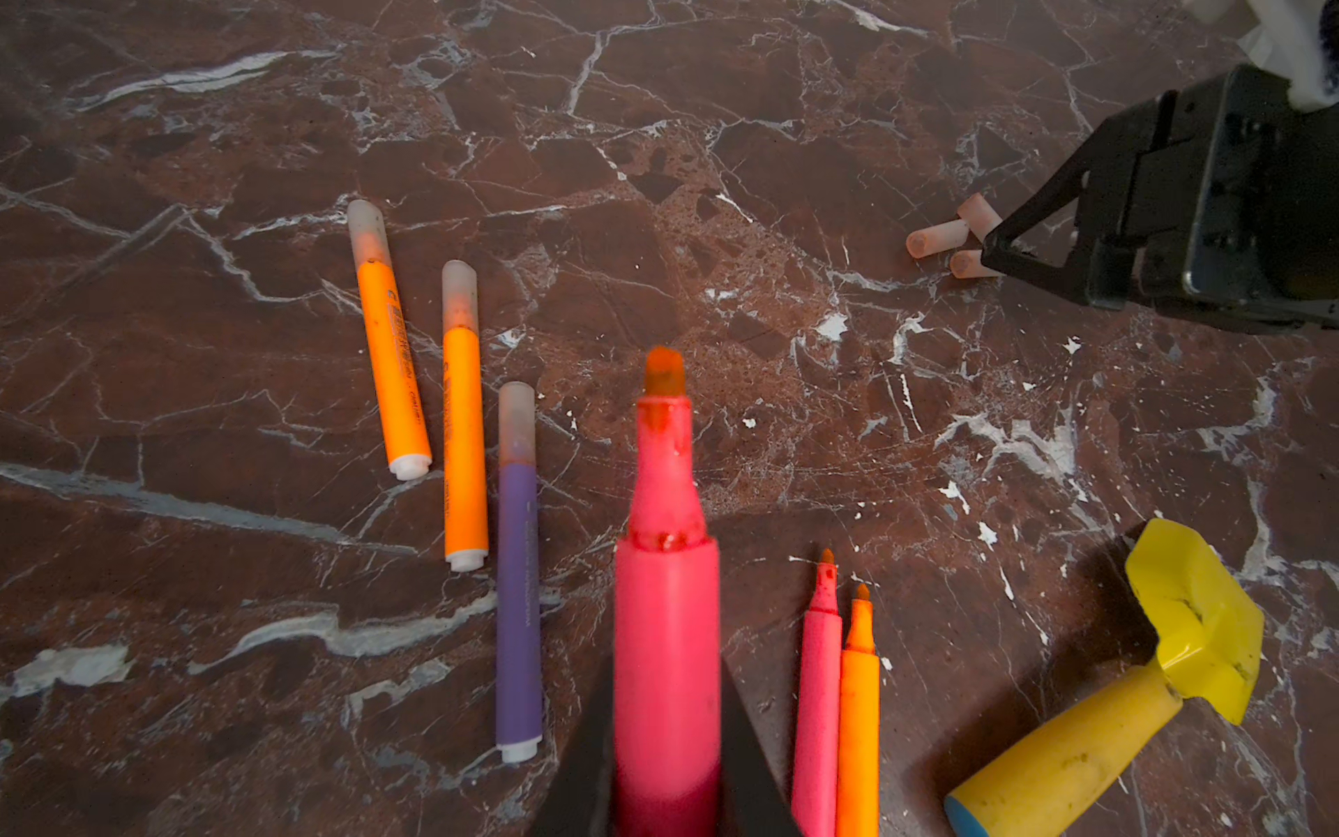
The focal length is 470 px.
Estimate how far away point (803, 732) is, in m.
0.179
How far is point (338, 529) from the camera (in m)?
0.186
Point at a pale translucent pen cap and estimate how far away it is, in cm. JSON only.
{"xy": [457, 274], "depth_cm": 22.3}
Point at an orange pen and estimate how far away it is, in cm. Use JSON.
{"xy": [383, 318], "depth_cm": 20.7}
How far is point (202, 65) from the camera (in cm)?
26.1
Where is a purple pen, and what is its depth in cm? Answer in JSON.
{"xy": [518, 498], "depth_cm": 18.8}
